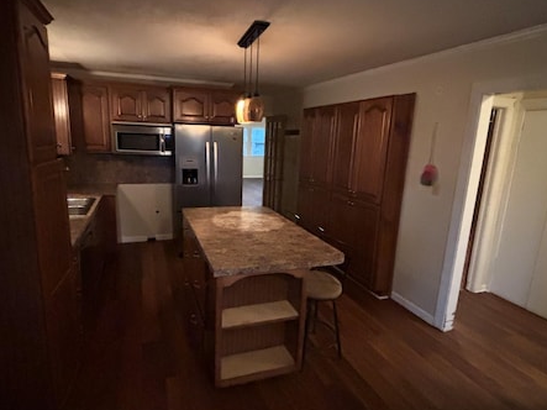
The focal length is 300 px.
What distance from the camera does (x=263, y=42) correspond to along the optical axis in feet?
7.88

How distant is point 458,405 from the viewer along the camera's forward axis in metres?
2.01

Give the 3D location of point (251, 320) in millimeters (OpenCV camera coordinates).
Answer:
(-151, 730, 1932)

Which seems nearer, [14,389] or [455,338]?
[14,389]

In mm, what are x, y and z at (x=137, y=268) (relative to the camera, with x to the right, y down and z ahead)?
(-1672, 772, 3614)

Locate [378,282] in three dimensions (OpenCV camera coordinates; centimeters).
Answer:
(106, 79, 322)

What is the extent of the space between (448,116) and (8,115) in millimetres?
2901

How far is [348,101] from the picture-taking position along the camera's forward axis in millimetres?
3566

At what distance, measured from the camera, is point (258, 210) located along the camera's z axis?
3094 millimetres

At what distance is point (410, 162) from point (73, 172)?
4233mm

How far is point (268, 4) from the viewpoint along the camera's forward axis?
1685 millimetres

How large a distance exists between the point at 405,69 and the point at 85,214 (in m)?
3.32

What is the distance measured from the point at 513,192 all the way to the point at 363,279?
5.74ft

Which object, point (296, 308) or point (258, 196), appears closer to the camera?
point (296, 308)

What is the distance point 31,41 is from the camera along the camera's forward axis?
1275 mm

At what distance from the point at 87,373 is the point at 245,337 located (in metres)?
1.08

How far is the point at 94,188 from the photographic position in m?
3.96

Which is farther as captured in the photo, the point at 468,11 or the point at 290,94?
the point at 290,94

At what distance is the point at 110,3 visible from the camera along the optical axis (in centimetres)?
170

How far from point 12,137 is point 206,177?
2977 mm

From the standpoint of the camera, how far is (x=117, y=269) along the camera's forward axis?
3553 mm

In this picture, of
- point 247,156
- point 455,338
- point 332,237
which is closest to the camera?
point 455,338

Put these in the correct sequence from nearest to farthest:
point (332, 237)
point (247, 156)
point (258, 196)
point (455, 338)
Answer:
point (455, 338) < point (332, 237) < point (258, 196) < point (247, 156)
